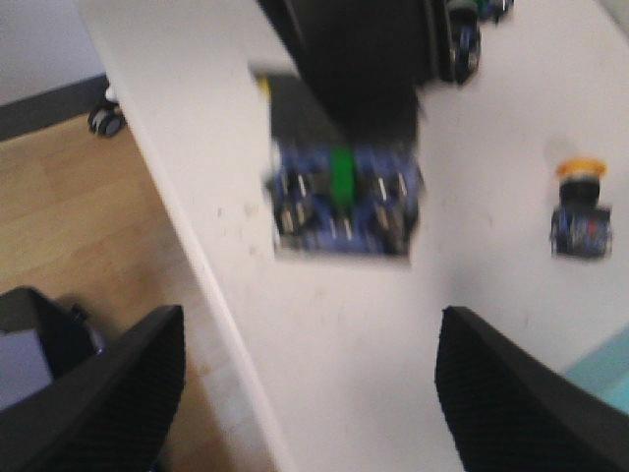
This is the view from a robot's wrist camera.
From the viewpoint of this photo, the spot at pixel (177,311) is 11.0cm away.
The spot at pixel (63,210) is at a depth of 103.7cm.
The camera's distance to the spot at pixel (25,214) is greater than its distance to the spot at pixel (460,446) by 91.6cm.
